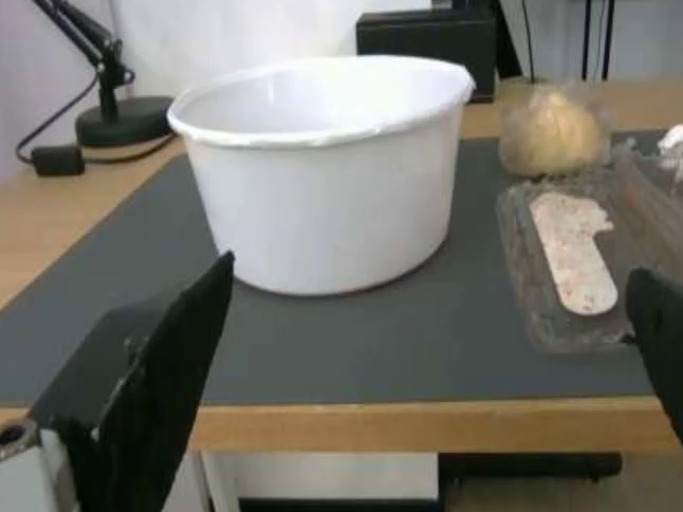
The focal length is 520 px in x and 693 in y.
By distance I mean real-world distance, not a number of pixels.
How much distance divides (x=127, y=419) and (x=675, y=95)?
31.20 inches

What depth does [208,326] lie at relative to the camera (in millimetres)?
114

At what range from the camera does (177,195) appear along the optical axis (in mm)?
531

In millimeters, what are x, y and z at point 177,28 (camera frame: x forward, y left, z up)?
(933, 282, 296)

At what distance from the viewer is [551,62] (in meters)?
2.933

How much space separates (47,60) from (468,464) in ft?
3.520

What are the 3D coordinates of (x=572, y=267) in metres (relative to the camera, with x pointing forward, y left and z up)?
(0.328, -0.154, -0.005)

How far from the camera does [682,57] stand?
287.1cm

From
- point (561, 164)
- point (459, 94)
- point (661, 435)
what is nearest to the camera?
point (661, 435)

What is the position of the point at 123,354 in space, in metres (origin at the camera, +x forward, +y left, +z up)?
(0.089, 0.036, -0.013)

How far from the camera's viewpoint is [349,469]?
118.3cm

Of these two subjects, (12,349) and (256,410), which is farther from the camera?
(12,349)

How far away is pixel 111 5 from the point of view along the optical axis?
94.2cm

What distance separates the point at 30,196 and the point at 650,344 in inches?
24.50

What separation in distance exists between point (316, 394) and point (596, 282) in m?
0.183

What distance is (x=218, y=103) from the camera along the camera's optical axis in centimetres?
44.2

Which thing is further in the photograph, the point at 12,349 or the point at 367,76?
the point at 367,76

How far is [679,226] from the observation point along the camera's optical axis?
330mm

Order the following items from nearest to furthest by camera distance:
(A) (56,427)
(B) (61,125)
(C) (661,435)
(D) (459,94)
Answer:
(A) (56,427) < (C) (661,435) < (D) (459,94) < (B) (61,125)

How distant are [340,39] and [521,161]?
0.502 meters

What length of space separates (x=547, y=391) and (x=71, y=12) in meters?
0.705

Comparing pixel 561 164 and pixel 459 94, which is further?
pixel 561 164

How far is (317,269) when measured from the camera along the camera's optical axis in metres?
0.334
